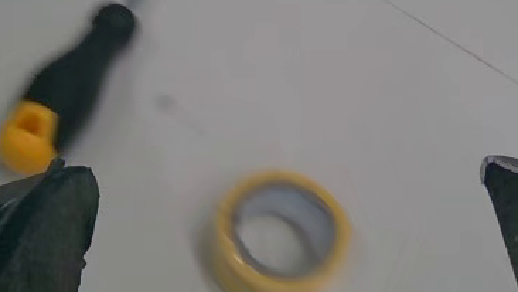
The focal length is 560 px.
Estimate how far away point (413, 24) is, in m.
0.293
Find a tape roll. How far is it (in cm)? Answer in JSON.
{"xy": [289, 196], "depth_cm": 18.9}
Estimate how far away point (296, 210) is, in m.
0.189
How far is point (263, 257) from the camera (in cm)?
18.1
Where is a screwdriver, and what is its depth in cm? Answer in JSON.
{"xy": [55, 104], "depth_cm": 19.4}
